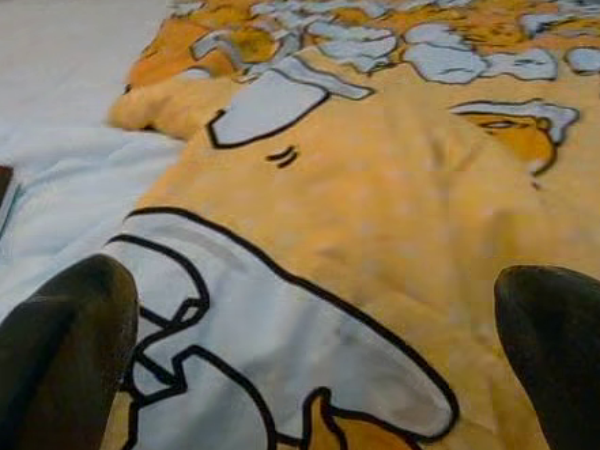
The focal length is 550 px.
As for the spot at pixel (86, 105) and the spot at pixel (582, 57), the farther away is the spot at pixel (582, 57).
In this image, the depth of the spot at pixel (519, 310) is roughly 9.7cm.
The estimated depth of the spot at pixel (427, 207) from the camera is 35.2cm.
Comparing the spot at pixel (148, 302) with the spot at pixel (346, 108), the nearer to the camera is the spot at pixel (148, 302).
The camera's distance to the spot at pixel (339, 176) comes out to 37.8cm.
